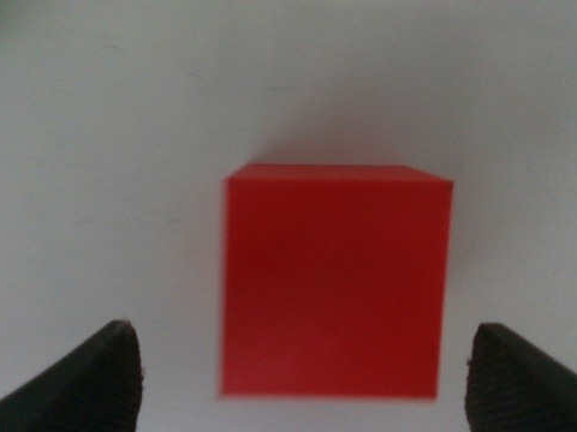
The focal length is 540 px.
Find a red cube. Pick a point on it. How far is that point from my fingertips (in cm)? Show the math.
Where the fingertips would meet: pixel (302, 365), depth: about 11.9 cm
Red cube: pixel (337, 228), depth: about 11.4 cm
Ahead = object depth - fingertip depth = 11.4 - 11.9 = -0.5 cm
Right of the fingertips: about 0.7 cm
Down from the fingertips: about -3.0 cm
Total distance = sqrt(ahead^2 + right^2 + down^2) = sqrt((-0.5)^2 + 0.7^2 + (-3.0)^2) = 3.1 cm
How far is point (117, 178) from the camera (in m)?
0.17
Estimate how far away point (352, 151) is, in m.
0.16
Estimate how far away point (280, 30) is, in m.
0.16
